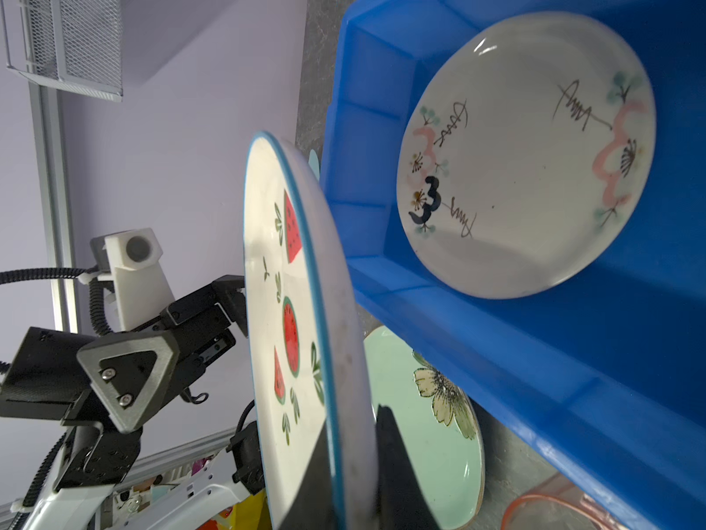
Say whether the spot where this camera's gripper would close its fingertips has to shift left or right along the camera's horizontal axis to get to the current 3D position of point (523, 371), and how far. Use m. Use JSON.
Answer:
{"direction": "right", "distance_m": 0.110}

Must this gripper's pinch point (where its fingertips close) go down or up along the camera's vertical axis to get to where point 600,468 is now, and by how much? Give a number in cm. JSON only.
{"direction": "down", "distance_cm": 3.7}

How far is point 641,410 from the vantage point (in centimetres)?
17.4

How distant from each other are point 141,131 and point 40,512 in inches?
19.98

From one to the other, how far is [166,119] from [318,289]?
0.63 metres

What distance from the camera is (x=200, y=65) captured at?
548mm

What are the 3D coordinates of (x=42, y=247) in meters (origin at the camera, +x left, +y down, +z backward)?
(0.520, -0.028, -0.503)

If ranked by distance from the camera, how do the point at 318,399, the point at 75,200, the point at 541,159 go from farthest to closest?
the point at 75,200 → the point at 541,159 → the point at 318,399

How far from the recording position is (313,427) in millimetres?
132

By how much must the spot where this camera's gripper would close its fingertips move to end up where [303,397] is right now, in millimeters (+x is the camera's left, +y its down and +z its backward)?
(23, 11, -48)

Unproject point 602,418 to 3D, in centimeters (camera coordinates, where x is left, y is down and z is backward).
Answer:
(-13.7, 7.9, -16.4)

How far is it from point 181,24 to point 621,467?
75.1 cm

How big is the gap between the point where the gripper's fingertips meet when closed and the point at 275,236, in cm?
11.3

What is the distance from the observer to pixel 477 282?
25.4cm

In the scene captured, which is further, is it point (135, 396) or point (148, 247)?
point (148, 247)

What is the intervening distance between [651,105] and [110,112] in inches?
27.00

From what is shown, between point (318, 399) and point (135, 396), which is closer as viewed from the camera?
point (318, 399)

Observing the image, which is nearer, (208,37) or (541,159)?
(541,159)

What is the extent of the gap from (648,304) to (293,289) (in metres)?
0.21

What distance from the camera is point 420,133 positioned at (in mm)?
296

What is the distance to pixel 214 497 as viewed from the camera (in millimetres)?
438

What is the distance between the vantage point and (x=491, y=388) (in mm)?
174

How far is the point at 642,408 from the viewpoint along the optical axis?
0.18 meters

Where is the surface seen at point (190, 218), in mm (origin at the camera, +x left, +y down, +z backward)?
(335, -90, -616)

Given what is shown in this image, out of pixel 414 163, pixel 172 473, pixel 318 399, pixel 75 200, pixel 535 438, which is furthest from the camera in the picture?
pixel 172 473

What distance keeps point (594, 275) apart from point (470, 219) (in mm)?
99

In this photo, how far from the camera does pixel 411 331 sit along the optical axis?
0.22 meters
